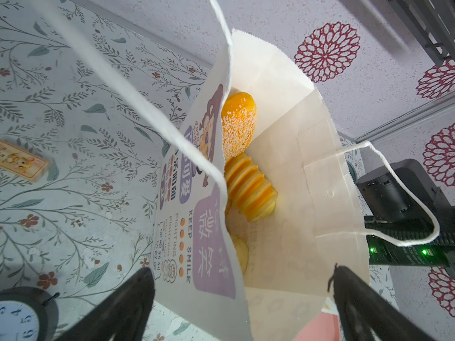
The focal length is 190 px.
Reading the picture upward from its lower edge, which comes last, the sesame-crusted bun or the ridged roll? The sesame-crusted bun
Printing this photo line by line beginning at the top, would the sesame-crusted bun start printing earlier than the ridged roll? Yes
